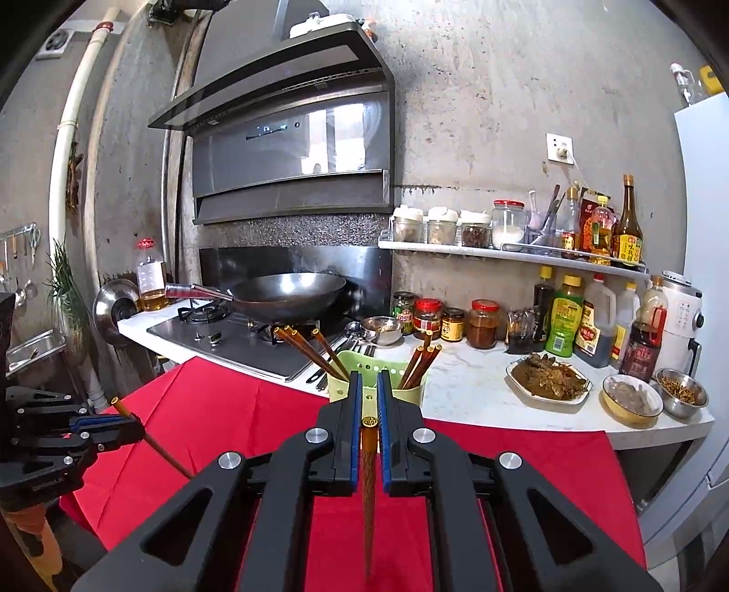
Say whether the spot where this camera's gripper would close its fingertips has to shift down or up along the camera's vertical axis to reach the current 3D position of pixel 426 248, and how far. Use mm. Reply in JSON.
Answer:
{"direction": "up", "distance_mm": 197}

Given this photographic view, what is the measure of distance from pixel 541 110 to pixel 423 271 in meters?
0.670

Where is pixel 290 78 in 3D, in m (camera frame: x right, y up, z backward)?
(-0.243, 0.726, -0.626)

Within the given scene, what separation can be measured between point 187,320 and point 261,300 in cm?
34.2

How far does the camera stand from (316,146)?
2.561 ft

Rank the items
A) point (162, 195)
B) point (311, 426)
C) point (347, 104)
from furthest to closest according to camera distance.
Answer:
point (162, 195), point (347, 104), point (311, 426)

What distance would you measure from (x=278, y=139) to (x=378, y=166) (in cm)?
38.7

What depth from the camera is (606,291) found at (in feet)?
1.937

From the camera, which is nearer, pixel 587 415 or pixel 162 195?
pixel 587 415

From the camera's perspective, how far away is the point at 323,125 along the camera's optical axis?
0.747m

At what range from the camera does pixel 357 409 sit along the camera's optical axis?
95mm

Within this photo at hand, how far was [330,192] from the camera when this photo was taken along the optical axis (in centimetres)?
84.1

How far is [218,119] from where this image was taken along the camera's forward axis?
80.3 centimetres

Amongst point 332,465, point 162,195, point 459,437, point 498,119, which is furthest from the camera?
point 162,195

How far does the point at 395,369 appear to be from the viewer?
442 mm

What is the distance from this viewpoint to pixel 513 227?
63.6 centimetres

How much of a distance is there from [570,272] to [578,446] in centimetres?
52.1

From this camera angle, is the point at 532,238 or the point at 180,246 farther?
the point at 180,246

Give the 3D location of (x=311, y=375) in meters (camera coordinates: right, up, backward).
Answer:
(-0.132, -0.150, -0.638)

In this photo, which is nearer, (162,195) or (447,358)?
(447,358)

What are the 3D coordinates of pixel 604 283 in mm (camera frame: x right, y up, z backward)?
(700, 82, -611)

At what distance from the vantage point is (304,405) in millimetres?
518

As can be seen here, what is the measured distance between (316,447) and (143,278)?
1496 mm

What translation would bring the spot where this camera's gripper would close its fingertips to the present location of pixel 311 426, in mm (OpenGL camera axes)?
(-102, -169, -335)

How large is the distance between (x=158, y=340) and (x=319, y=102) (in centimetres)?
96.2

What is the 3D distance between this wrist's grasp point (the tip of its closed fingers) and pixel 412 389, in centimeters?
24.5

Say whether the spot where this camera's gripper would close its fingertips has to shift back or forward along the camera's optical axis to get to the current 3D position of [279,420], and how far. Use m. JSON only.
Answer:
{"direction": "forward", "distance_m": 0.342}
